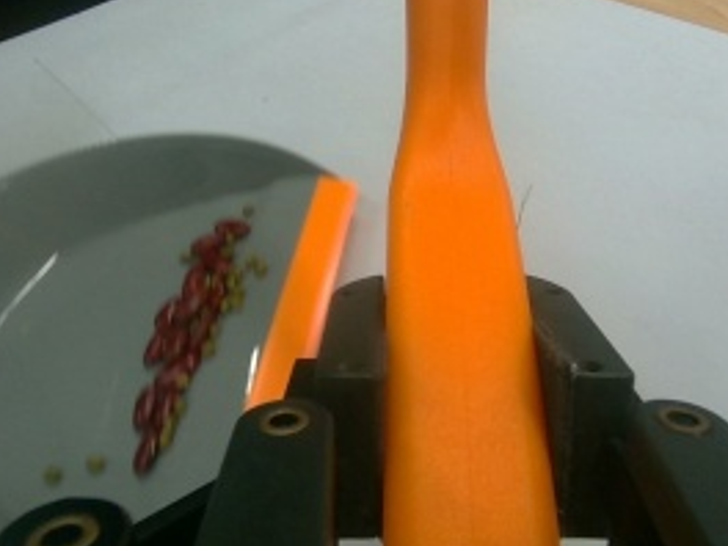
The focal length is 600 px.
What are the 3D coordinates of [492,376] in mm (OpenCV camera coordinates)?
(18, 14, 82)

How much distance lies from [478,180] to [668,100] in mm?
249

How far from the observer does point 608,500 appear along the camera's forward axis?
0.075m

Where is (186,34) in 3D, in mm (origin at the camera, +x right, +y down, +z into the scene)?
(-121, -163, 419)

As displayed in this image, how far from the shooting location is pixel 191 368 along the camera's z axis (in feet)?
0.747

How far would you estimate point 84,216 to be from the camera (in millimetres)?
281

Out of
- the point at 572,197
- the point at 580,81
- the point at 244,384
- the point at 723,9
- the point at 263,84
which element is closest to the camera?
the point at 244,384

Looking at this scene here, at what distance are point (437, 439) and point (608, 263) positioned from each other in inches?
7.20

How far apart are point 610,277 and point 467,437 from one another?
0.576 feet

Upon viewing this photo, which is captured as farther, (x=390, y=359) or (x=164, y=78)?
(x=164, y=78)

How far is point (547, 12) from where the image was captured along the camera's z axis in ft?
1.253

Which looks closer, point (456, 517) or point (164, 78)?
point (456, 517)

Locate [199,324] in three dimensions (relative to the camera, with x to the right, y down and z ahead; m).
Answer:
(-0.065, 0.021, 0.242)

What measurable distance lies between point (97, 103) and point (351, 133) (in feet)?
0.544

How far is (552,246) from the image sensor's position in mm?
246

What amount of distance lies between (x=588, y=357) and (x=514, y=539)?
0.081 feet

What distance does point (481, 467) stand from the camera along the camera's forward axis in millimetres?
75

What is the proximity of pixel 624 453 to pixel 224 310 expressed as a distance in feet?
0.644

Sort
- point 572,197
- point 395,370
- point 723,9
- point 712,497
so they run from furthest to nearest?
point 723,9 > point 572,197 > point 395,370 > point 712,497

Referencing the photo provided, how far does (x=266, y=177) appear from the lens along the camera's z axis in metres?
0.289

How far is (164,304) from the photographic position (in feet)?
0.828

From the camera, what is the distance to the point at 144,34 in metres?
0.426

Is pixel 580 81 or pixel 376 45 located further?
pixel 376 45
